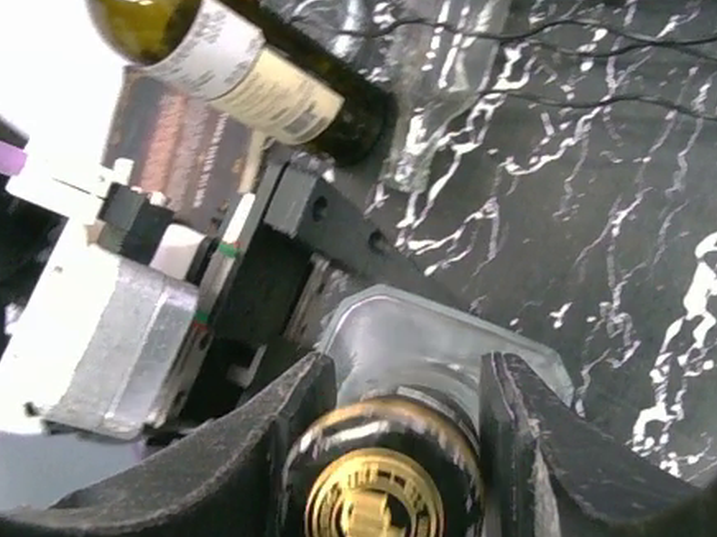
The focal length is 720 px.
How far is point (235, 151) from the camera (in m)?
0.605
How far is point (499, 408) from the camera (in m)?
0.114
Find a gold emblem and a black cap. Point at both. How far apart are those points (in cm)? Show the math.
Gold emblem: at (374, 519), depth ≈ 9.8 cm
Black cap: at (383, 473), depth ≈ 9.9 cm
Gap across the image ≈ 0.6 cm
Depth gap = 9.9 - 9.8 = 0.1 cm
Distance = √(gap across the image² + depth gap²) = √(0.6² + 0.1²) = 0.6 cm
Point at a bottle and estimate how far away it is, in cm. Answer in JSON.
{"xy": [185, 23], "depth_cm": 39.6}
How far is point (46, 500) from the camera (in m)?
0.675
